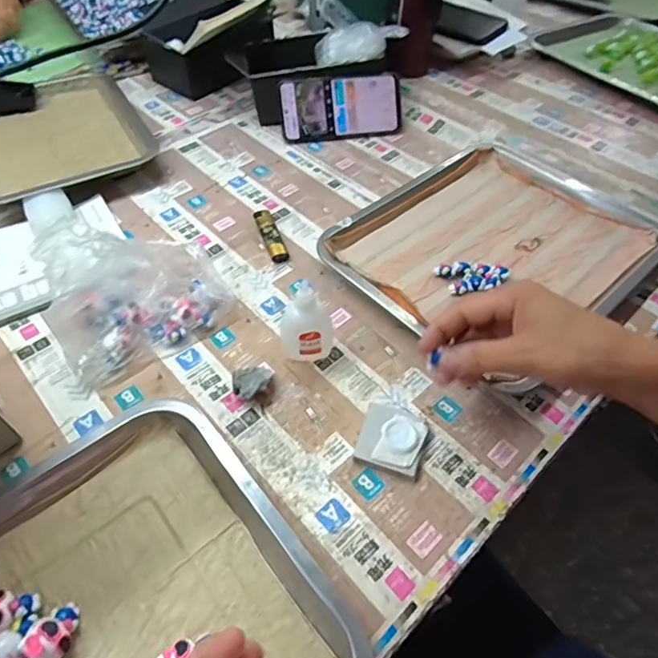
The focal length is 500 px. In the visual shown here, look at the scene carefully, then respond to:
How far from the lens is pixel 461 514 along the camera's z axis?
14.52 inches

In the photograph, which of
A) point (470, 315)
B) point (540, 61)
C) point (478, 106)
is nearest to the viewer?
point (470, 315)

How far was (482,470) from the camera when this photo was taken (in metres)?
0.390

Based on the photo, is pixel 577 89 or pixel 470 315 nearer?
pixel 470 315

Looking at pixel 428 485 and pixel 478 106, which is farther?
pixel 478 106

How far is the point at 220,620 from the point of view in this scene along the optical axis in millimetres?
319

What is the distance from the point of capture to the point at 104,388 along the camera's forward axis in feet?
1.420

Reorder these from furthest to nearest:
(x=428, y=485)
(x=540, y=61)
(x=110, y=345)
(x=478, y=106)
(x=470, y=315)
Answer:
(x=540, y=61) → (x=478, y=106) → (x=110, y=345) → (x=428, y=485) → (x=470, y=315)

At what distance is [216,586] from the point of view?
1.094 ft

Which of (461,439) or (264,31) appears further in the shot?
(264,31)

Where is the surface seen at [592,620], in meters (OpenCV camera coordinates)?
(0.481, 0.532, 0.919)

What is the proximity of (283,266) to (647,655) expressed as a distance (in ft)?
3.134

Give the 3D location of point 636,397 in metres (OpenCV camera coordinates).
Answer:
(0.195, 0.044, 0.315)

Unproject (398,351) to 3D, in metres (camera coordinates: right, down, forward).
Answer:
(0.064, 0.021, 0.462)

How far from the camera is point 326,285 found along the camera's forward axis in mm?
509

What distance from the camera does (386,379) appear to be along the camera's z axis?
0.443m

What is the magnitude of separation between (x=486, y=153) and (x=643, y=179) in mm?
180

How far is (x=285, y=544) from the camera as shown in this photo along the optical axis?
331mm

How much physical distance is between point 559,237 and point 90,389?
49.5 centimetres

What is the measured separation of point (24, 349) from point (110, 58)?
54.6 centimetres

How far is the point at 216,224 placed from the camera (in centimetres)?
56.4

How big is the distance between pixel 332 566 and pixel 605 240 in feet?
1.446

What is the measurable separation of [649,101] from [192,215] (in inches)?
23.61
